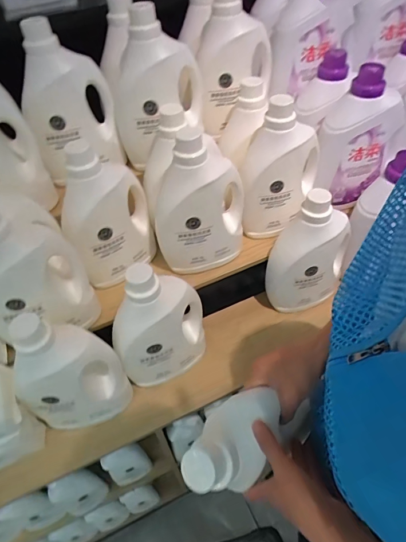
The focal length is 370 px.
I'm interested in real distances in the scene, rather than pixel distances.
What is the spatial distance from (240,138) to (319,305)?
1.450ft

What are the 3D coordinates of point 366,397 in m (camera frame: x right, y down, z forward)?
(0.139, 0.108, 0.316)

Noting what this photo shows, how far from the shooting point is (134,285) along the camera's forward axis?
0.626 metres

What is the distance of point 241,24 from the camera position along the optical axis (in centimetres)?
81.6

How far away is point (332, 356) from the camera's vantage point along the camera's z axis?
36.5cm

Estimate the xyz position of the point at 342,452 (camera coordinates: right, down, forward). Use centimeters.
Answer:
(12.0, 15.6, 32.0)

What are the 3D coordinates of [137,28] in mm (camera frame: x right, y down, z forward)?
(-133, -486, 741)

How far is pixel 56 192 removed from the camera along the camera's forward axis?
0.807 metres

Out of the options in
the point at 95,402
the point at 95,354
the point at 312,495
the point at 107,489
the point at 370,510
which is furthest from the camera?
the point at 107,489

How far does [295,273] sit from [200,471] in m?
0.495

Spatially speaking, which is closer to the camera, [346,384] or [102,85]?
[346,384]

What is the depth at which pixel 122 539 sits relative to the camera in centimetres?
130.4

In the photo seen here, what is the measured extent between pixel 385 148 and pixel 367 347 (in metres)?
0.710

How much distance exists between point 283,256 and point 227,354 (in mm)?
266

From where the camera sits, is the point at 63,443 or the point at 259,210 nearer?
the point at 63,443

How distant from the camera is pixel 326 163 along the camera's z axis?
2.847 ft

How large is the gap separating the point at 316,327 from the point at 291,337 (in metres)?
0.068

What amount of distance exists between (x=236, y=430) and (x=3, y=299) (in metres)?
0.431

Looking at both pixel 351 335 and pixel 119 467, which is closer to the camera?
pixel 351 335

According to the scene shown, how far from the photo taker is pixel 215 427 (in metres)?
0.490

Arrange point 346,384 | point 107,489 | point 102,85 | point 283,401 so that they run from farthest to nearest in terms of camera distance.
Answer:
1. point 107,489
2. point 102,85
3. point 283,401
4. point 346,384

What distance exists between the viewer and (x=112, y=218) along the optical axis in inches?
29.07

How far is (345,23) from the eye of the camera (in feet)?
2.952
